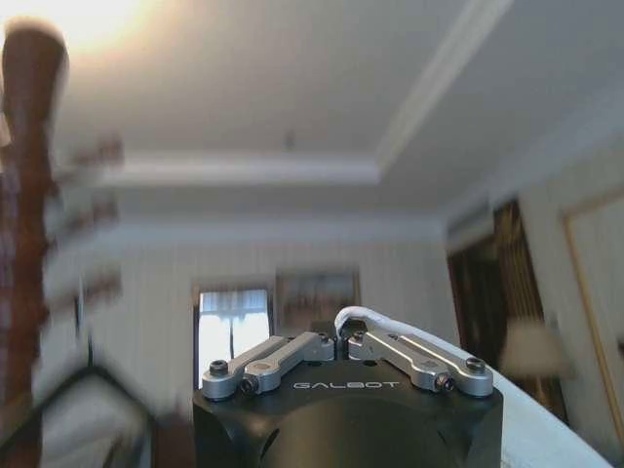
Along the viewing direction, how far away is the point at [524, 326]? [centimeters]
244 cm
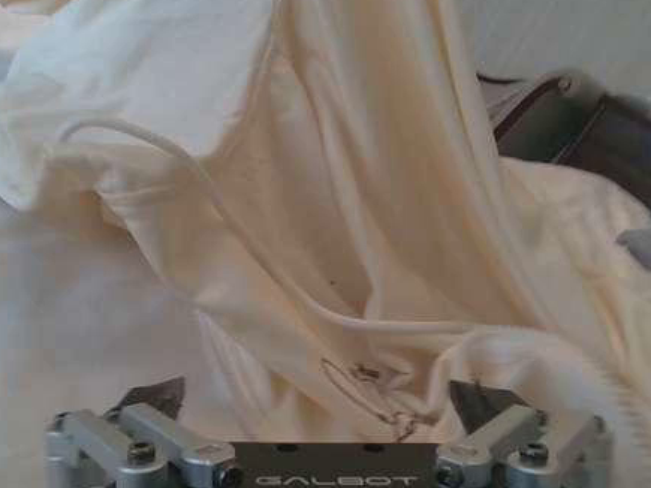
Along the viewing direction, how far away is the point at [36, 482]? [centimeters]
16 cm
